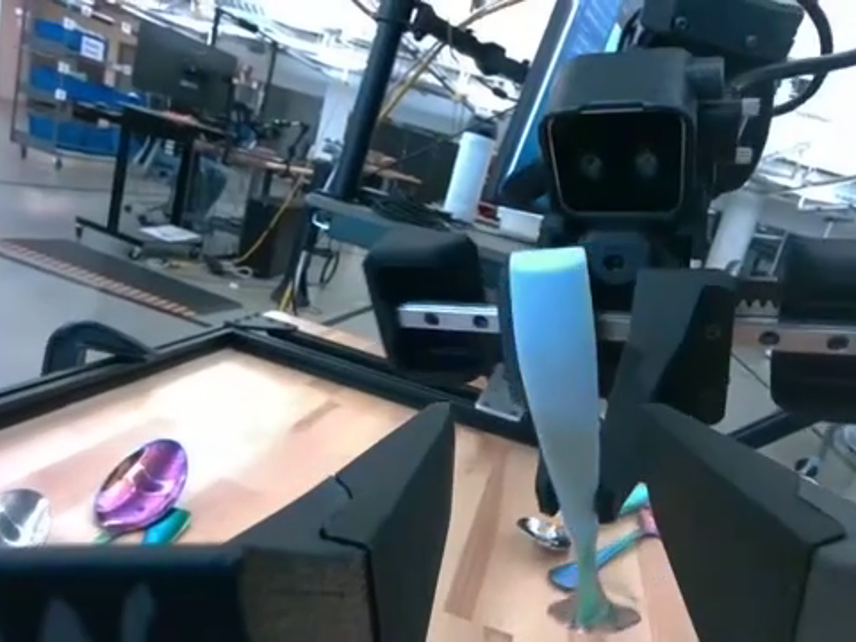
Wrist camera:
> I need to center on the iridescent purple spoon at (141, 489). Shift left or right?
left
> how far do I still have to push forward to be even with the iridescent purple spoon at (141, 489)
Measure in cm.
18.7
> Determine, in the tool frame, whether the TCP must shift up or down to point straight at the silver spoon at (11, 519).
down
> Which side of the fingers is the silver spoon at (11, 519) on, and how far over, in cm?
25.5 left
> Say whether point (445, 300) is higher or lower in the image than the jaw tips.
higher
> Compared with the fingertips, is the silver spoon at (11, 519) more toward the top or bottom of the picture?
bottom
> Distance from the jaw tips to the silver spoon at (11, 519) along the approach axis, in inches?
5.5
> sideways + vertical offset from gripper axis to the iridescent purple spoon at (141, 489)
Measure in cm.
22.0 left / 15.0 down
